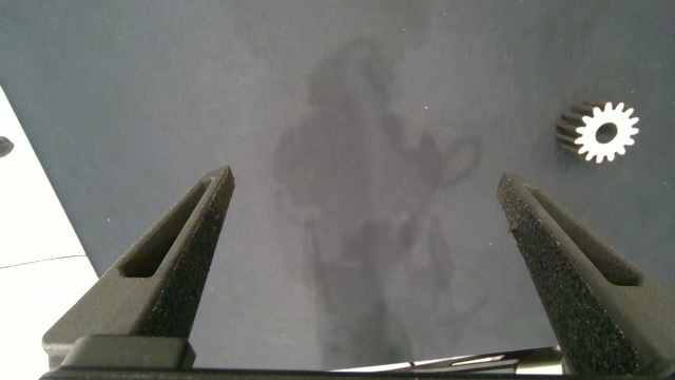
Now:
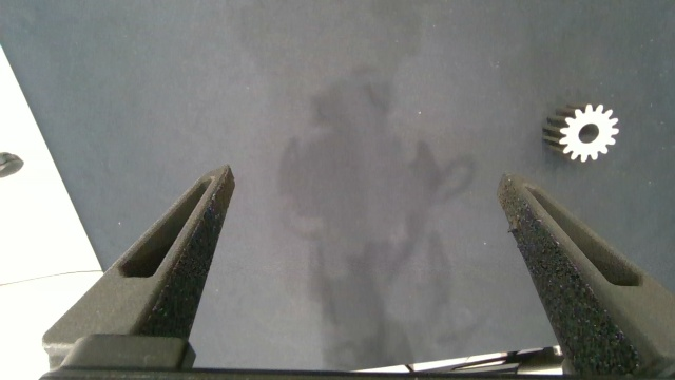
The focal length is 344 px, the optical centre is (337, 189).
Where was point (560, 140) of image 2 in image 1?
[575, 140]
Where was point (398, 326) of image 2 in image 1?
[398, 325]
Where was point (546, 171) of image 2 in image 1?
[557, 171]
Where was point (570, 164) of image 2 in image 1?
[583, 164]
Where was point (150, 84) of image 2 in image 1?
[137, 74]
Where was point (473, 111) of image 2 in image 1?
[483, 106]
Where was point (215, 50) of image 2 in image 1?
[207, 37]
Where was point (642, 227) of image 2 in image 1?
[654, 229]
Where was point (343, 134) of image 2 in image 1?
[344, 130]
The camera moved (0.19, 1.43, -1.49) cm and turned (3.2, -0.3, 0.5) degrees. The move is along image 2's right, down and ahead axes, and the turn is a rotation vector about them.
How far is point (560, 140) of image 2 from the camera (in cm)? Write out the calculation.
Same point in image 1: (575, 140)
Lens distortion: small
Without the rotation = (575, 140) rotated by (-3.2, 0.3, -0.5) degrees = (576, 157)
Shift in y = 157 − 140 = 17 px
Pixels from centre = 157 − 189 = -32 px
Depth = (focal length × move down − pixels from centre × move ahead) ÷ shift = (344 × 1.43 − (-32) × (-1.49)) ÷ 17 = (491.92 − 47.68) ÷ 17 = 444.24 ÷ 17 = 26.1 cm
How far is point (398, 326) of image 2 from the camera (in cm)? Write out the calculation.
Same point in image 1: (398, 325)
Lens distortion: small
Without the rotation = (398, 325) rotated by (-3.2, 0.3, -0.5) degrees = (403, 347)
Shift in y = 347 − 326 = 21 px
Pixels from centre = 347 − 189 = 158 px
Depth = (focal length × move down − pixels from centre × move ahead) ÷ shift = (344 × 1.43 − 158 × (-1.49)) ÷ 21 = (491.92 − (-235.42)) ÷ 21 = 727.34 ÷ 21 = 34.6 cm
